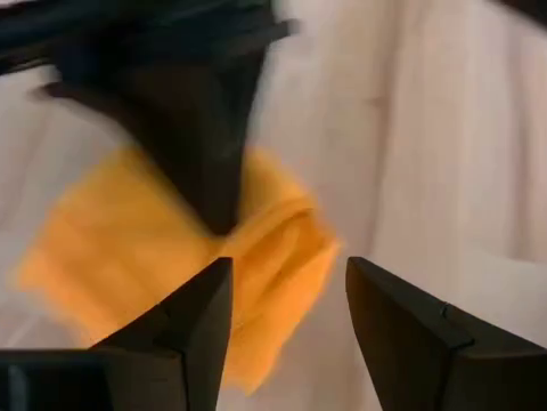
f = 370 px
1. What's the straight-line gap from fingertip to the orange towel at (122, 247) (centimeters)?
6.8cm.
